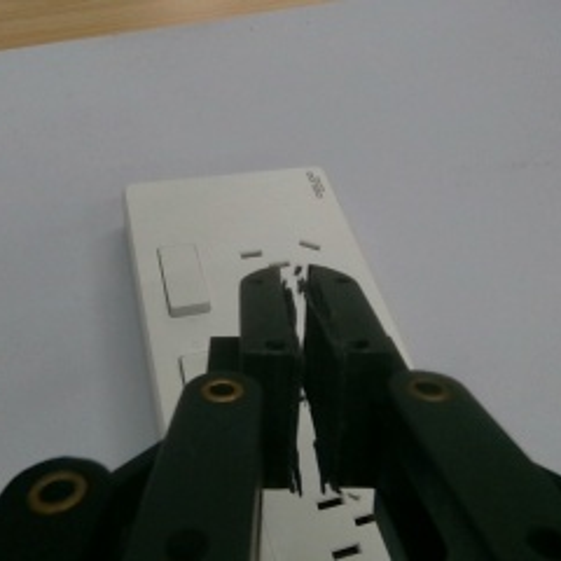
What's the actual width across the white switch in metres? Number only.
0.014
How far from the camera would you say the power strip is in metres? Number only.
0.192
